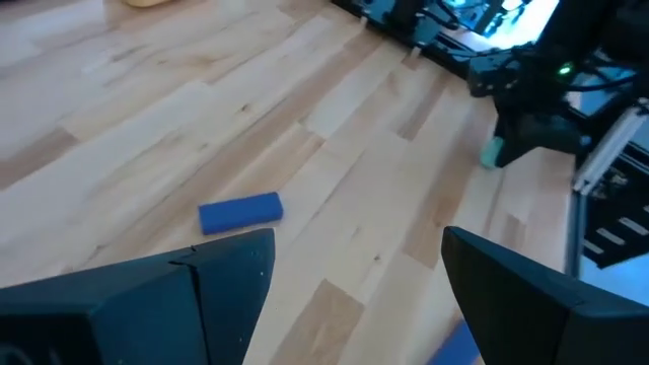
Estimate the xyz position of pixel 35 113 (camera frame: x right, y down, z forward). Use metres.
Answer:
(-0.288, -0.072, 0.321)

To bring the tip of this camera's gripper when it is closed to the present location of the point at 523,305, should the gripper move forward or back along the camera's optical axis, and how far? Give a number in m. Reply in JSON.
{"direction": "back", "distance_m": 0.041}

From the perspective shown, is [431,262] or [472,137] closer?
[431,262]

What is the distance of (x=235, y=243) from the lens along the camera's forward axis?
0.293 feet

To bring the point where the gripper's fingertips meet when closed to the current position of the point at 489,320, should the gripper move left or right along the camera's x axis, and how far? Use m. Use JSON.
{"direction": "right", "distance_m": 0.030}

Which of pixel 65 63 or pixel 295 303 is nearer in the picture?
pixel 295 303

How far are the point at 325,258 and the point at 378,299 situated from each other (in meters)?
0.064

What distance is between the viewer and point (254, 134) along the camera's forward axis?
379mm

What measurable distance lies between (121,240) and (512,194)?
17.90 inches

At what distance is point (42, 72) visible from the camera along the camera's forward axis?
1.143 feet

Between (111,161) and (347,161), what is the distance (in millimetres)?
245

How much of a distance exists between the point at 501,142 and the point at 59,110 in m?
0.511

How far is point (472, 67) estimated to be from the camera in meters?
0.375

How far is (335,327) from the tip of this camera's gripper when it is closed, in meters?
0.203

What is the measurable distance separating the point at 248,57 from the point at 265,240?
1.357 feet

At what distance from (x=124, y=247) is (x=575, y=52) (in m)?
0.466

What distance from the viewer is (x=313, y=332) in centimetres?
27.8

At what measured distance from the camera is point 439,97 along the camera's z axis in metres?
0.516

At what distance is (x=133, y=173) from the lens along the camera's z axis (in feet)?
1.028

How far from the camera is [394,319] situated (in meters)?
0.302

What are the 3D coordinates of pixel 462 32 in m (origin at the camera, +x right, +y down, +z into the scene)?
(0.257, -0.290, 0.619)

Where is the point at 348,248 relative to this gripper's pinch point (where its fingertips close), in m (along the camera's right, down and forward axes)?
(0.010, 0.044, 0.220)

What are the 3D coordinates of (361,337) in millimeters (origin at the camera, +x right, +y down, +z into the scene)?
(29, 132, 286)

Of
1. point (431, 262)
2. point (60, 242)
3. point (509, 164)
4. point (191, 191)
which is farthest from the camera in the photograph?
point (509, 164)

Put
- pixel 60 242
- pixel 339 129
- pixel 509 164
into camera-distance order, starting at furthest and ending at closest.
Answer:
pixel 509 164 → pixel 339 129 → pixel 60 242

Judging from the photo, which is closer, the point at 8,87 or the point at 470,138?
the point at 8,87

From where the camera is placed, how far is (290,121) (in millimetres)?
405
